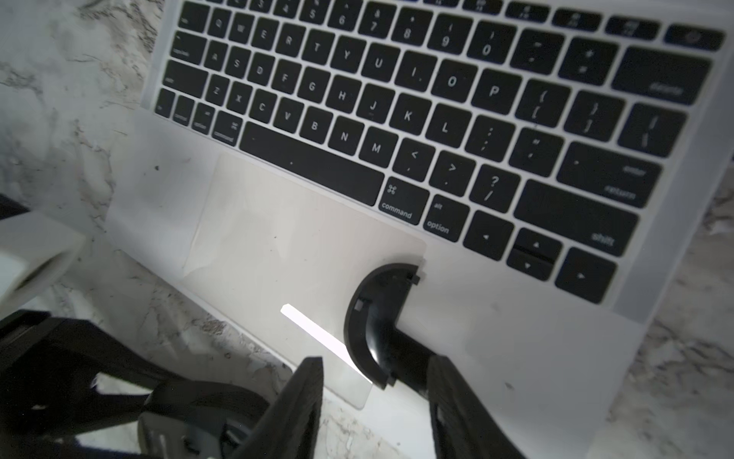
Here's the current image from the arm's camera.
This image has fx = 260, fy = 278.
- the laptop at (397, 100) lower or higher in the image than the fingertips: higher
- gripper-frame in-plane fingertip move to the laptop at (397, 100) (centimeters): 0.8 right, then 8.4 up
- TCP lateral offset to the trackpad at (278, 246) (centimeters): 5.7 left
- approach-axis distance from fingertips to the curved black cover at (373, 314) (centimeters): 3.2
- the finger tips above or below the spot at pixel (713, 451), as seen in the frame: above
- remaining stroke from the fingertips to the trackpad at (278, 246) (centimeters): 6.4
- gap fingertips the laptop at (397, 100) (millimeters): 115
